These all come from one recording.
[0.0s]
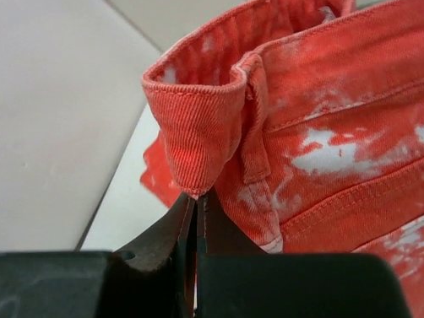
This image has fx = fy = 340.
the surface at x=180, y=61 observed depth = 13 cm.
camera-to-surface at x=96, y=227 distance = 86 cm.
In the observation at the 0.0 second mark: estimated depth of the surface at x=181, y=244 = 8 cm.
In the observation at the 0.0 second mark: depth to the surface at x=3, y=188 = 74 cm.
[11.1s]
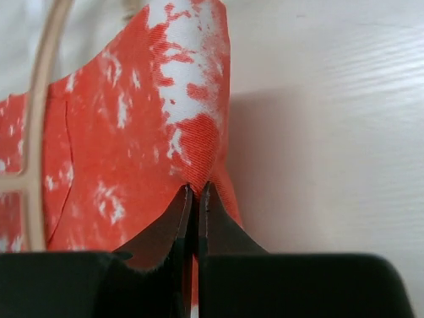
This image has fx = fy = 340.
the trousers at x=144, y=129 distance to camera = 18 cm.
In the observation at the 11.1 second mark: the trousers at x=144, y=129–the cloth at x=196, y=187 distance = 6 cm.
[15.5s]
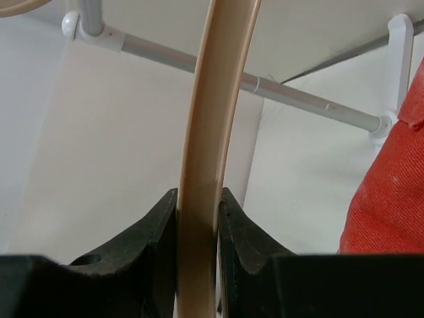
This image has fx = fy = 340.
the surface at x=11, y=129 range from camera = 83 cm.
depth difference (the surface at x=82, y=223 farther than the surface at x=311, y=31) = 26 cm.
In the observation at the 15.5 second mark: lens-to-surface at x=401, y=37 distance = 51 cm.
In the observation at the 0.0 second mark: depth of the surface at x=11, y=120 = 73 cm.
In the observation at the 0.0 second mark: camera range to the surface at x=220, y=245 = 8 cm.
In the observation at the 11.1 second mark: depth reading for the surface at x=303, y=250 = 23 cm.
